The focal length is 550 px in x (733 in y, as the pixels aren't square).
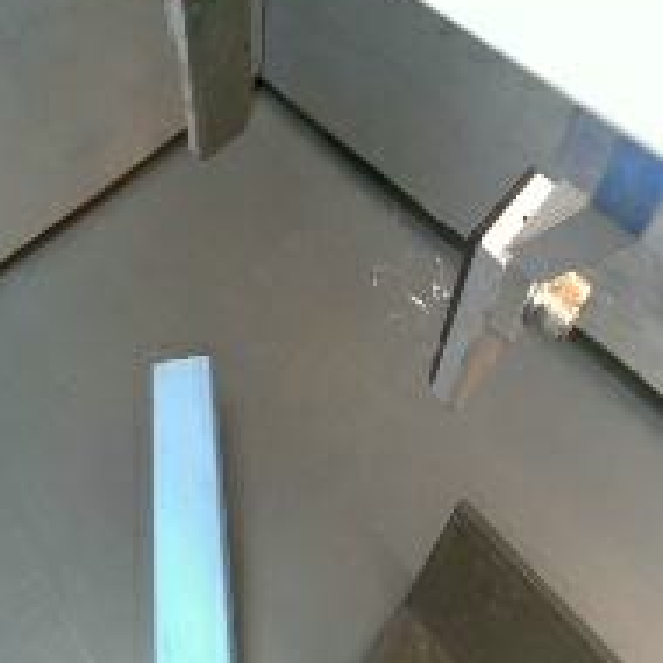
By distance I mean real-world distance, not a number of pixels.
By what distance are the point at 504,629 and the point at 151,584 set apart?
14.0 centimetres

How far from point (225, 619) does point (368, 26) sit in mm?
284

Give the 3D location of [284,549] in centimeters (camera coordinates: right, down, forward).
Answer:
(-2.1, 7.1, 23.5)

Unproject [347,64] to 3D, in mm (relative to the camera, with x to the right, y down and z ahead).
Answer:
(10, -130, 357)

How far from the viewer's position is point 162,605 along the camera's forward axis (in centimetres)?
18.1

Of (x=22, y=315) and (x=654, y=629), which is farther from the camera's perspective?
(x=22, y=315)

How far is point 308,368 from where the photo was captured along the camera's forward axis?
0.923ft

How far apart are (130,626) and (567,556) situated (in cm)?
18.7

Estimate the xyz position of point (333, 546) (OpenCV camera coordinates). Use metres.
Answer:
(0.001, 0.070, 0.237)

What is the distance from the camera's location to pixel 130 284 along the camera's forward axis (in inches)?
11.82

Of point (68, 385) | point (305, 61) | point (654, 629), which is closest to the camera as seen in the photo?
point (654, 629)

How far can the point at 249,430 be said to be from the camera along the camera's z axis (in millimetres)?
262

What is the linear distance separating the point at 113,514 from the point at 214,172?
0.180 meters

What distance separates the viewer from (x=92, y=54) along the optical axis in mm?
319

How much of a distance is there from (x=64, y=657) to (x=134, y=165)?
221mm

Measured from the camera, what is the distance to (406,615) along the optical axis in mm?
219

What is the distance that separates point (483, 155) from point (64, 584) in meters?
0.269

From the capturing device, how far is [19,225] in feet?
0.979

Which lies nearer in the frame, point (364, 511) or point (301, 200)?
point (364, 511)

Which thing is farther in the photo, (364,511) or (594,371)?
(594,371)

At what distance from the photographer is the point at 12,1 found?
292mm

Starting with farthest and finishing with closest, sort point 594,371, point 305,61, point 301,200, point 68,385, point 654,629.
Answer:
point 305,61 → point 301,200 → point 594,371 → point 68,385 → point 654,629

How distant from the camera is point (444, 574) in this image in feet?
0.698
